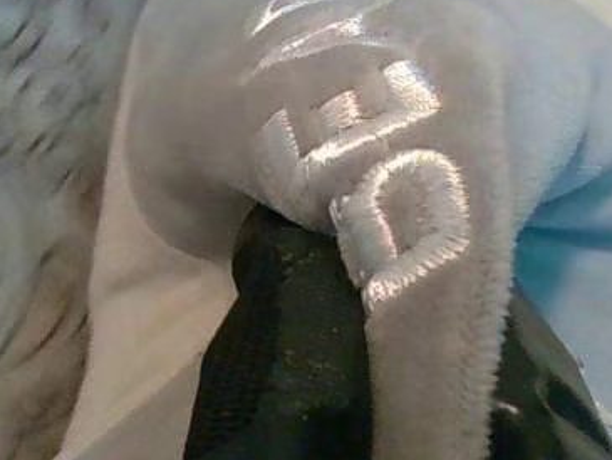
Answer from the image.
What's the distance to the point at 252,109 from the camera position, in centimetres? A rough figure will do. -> It's 9 centimetres away.
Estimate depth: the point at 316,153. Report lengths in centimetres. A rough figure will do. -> Close to 7 centimetres.
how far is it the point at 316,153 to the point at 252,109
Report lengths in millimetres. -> Just about 16 millimetres.
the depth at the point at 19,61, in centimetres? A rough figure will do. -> It's roughly 20 centimetres from the lens.
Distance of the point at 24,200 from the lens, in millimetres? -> 185 millimetres from the camera.
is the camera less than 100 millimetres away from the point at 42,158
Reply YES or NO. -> NO
